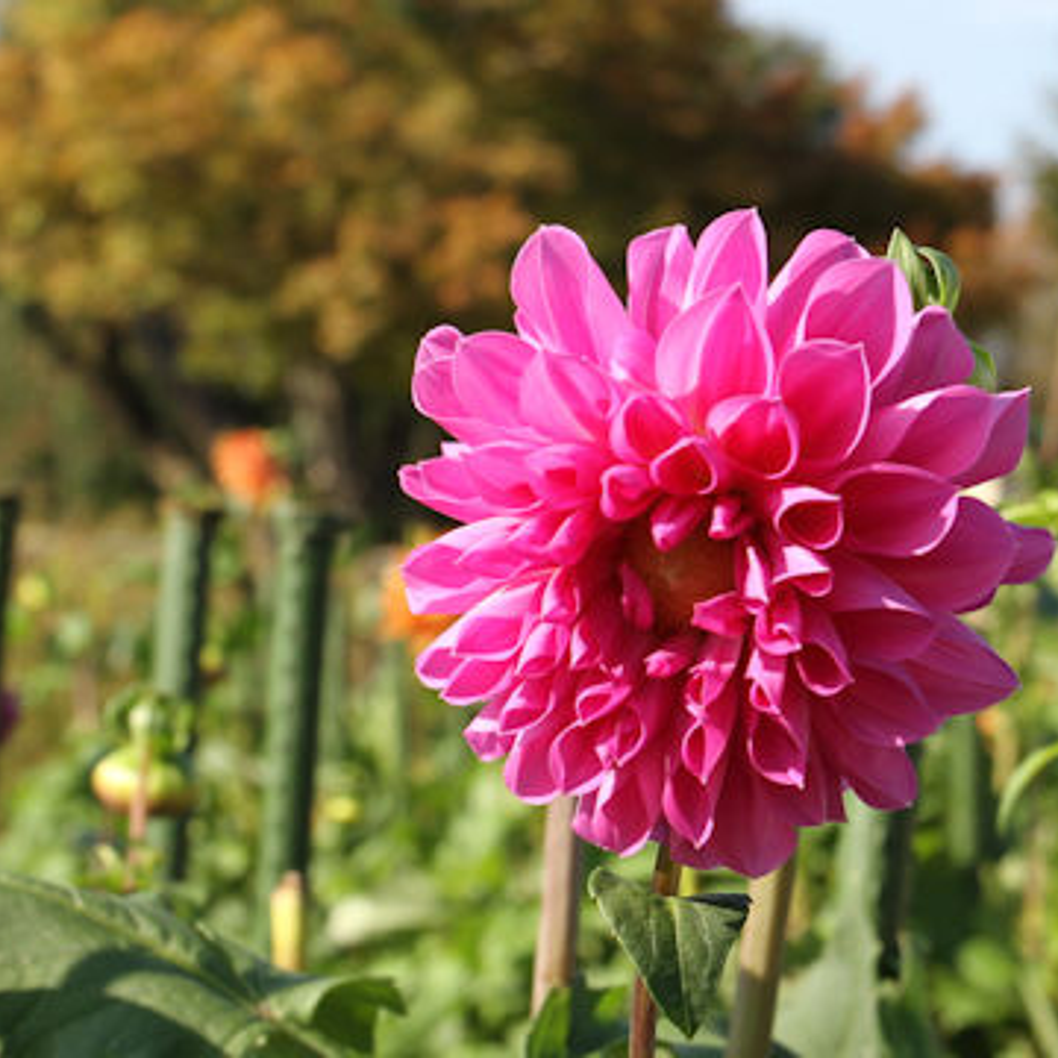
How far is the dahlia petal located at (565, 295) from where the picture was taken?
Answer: ~601 mm
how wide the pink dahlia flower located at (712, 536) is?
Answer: ~149 mm
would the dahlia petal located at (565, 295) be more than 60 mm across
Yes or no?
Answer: no
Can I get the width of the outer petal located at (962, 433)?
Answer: ~22 mm
